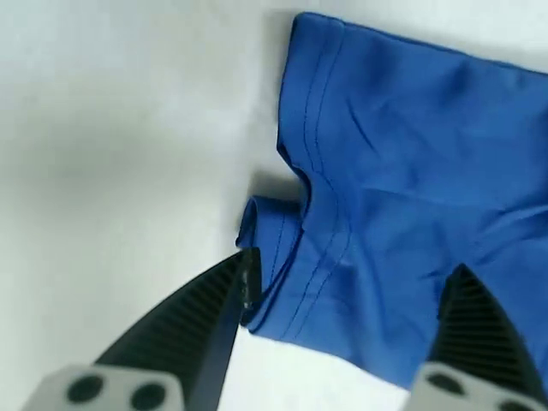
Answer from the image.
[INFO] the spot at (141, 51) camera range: 15.6 centimeters
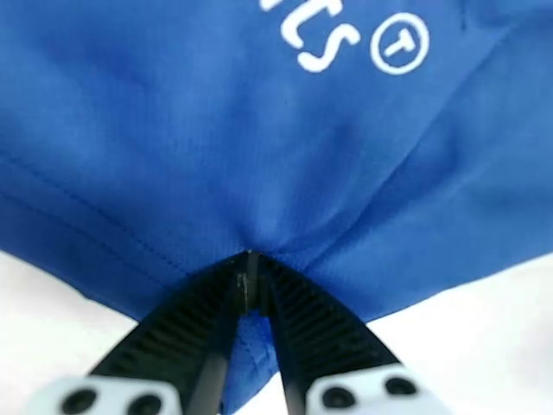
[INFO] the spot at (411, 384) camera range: 7.5 centimeters
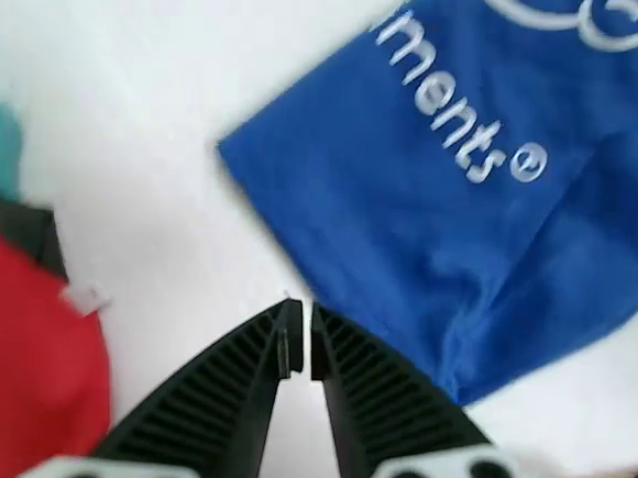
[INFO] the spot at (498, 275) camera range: 20.9 centimeters
